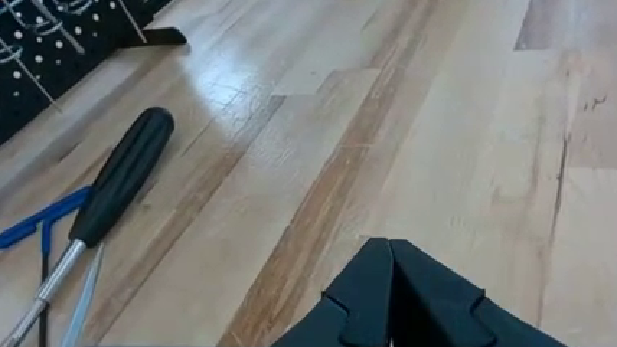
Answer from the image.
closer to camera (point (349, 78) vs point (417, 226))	point (417, 226)
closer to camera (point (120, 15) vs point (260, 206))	point (260, 206)
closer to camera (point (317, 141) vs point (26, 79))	point (317, 141)
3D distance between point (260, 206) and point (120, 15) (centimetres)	33
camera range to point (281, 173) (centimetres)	30
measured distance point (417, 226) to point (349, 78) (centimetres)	16
